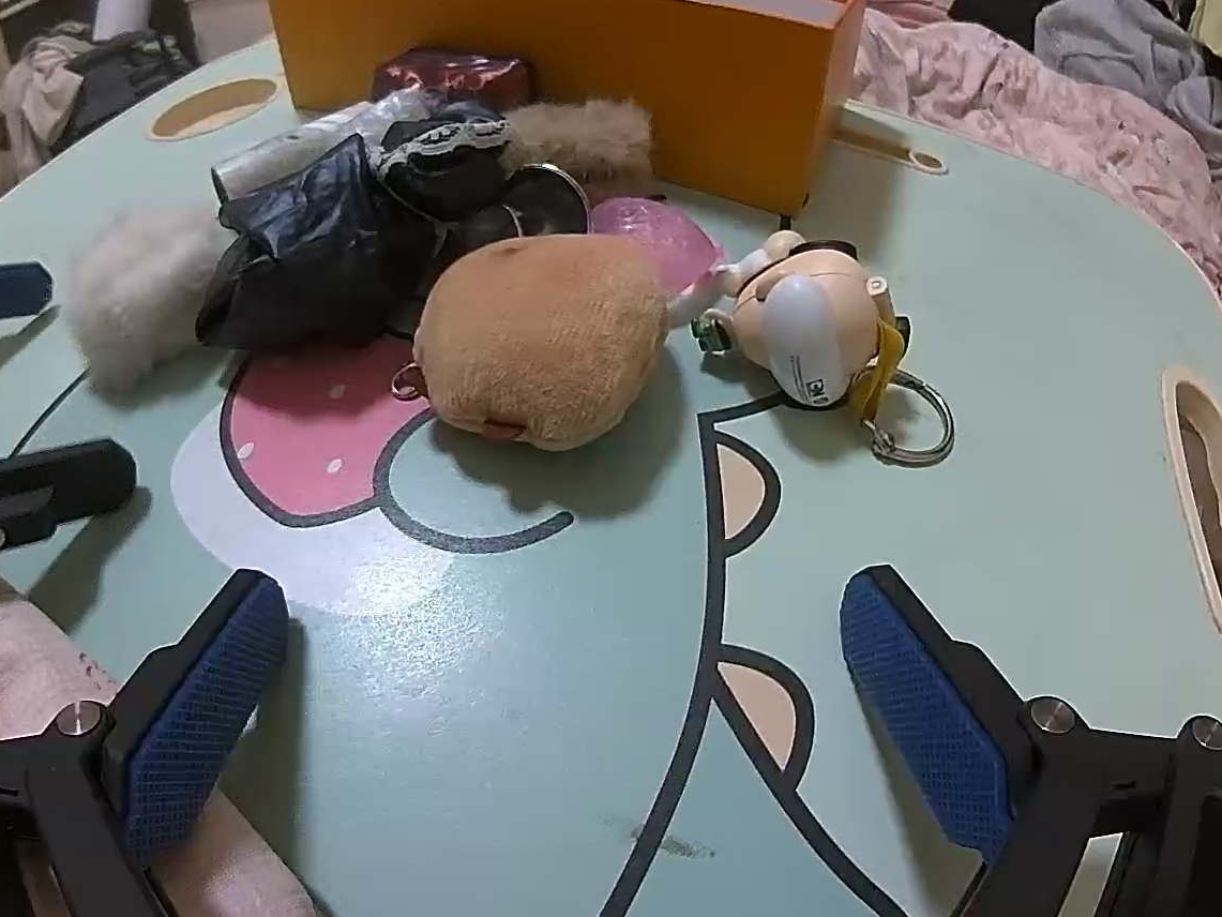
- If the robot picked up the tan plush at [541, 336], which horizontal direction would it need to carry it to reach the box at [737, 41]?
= right
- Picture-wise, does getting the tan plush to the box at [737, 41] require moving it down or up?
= up
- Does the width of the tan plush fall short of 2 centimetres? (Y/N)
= N
